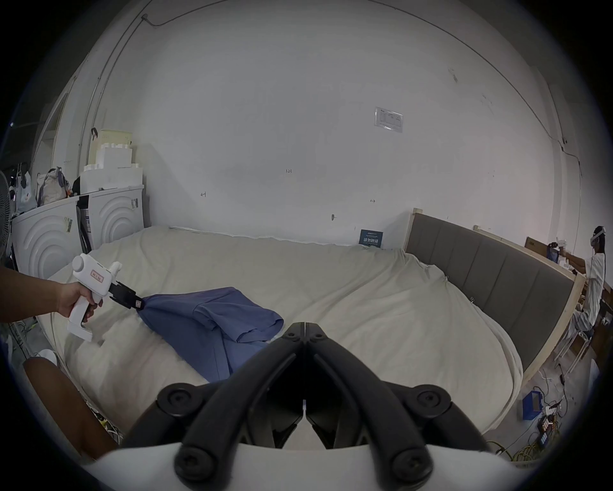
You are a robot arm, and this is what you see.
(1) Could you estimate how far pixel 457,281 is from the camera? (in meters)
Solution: 0.632 m from the camera.
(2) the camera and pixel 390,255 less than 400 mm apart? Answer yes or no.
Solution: No
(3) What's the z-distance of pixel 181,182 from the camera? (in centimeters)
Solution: 115.6 cm, roughly.
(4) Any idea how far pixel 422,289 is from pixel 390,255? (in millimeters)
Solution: About 419 mm apart.
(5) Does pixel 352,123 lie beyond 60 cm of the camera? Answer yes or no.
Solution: Yes
